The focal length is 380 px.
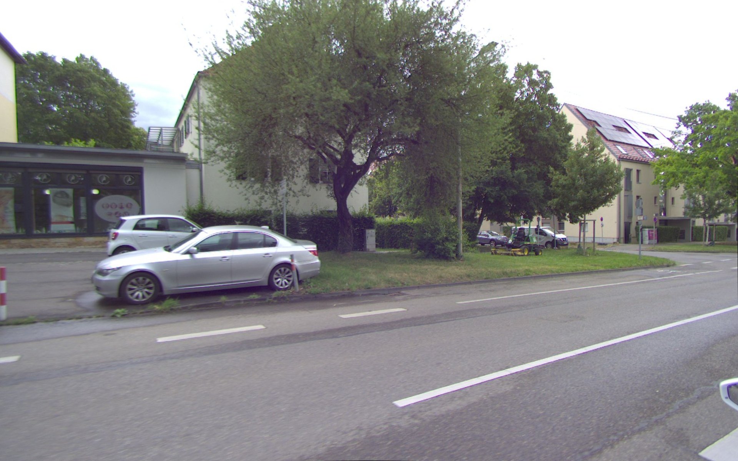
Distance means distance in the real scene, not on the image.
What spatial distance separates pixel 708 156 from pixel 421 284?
47232mm

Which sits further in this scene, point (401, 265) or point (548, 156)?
point (548, 156)

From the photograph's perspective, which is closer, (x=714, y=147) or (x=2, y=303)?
(x=2, y=303)

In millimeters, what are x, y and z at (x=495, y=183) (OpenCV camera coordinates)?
(8078, -3148, 24761)

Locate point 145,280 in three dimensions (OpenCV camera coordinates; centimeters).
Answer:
(-453, 91, 757)

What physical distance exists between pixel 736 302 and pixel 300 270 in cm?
968

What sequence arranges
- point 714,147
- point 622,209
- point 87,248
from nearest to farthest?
point 87,248 → point 714,147 → point 622,209

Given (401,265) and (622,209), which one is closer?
(401,265)

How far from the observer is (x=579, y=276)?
12796 millimetres

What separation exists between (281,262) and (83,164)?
1293 centimetres

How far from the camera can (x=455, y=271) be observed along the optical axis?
1203 centimetres

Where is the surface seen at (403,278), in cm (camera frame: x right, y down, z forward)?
(90, 122, 1067)

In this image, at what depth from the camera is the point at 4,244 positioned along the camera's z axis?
15031 mm

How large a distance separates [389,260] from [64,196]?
14.2 meters

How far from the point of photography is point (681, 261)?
1933cm

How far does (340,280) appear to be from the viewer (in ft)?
31.2

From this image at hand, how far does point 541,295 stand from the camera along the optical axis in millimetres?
9138

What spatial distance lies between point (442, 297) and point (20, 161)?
56.6 feet

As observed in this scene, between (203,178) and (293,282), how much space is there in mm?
12020

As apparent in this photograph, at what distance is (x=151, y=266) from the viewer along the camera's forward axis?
7.55 m

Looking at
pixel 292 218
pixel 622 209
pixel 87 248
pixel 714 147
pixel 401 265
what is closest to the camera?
pixel 401 265

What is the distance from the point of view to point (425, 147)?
452 inches

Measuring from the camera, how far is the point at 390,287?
32.4ft
